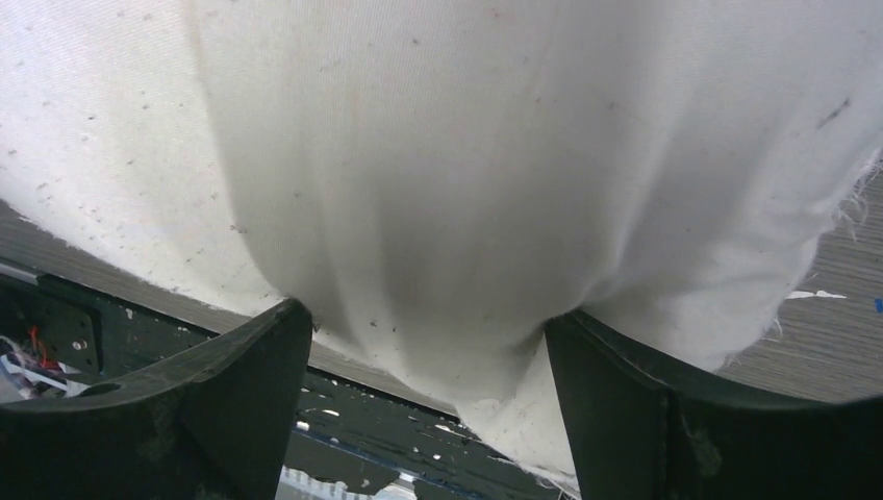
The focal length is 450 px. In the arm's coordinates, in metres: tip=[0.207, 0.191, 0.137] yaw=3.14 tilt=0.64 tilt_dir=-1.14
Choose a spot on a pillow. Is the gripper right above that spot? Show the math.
Pillow: pixel (436, 156)
Spot straight below the gripper: (427, 309)
Gap right in the image ≈ 0.006 m
Gap up in the image ≈ 0.051 m
Image right, in the arm's axes = (cos(yaw), sin(yaw)) = (cos(3.14), sin(3.14)) = (-1.000, 0.002)
Image up, in the arm's axes = (-sin(yaw), cos(yaw)) = (-0.002, -1.000)
Move = gap right × image right + gap up × image up = 0.006 × (-1.000, 0.002) + 0.051 × (-0.002, -1.000) = (-0.006, -0.051) m
Target = tip + move = (0.207, 0.191) + (-0.006, -0.051) = (0.201, 0.140) m
Distance to move = √((-0.006)² + (-0.051)²) = 0.051 m
Lined up (within 0.02 m)? 0.051 ≥ 0.02, so no
